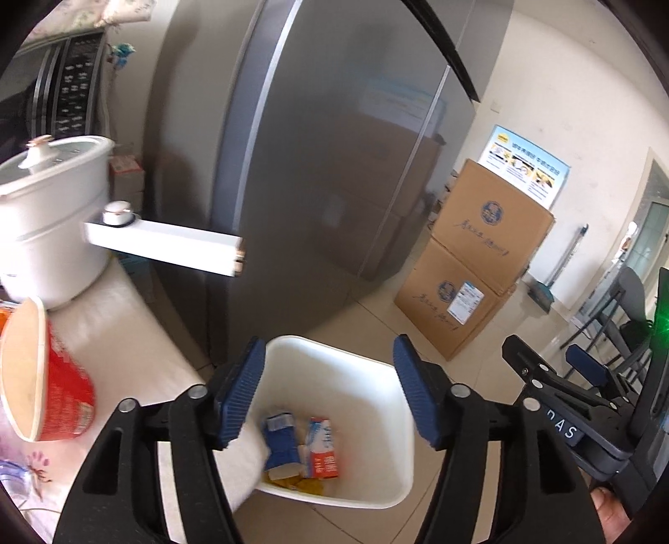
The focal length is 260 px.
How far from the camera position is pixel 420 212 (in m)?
0.838

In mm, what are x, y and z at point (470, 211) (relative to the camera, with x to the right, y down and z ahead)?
(439, -204, 701)

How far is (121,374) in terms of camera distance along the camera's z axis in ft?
0.616

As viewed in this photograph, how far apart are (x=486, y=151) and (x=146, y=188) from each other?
100.6 cm

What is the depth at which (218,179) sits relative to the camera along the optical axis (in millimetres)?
290

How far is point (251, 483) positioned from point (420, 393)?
19.1 centimetres

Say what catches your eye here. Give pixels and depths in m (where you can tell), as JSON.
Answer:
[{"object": "worktop", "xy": [138, 334], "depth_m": 0.233}, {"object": "red cup", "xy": [58, 401]}]

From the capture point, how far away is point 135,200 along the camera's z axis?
1.718 feet

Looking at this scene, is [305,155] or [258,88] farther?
[305,155]

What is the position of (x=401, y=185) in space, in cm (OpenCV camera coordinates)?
(17.3, -22.0, 57.6)

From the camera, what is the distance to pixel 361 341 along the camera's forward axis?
0.769 m

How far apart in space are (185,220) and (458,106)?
73.6 cm

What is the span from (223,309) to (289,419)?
24.3cm

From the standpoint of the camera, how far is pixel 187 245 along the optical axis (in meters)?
0.237

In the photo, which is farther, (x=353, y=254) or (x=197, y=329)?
(x=353, y=254)

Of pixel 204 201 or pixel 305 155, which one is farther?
pixel 204 201

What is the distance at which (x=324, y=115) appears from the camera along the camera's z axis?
0.895 feet

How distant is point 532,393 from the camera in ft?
0.286
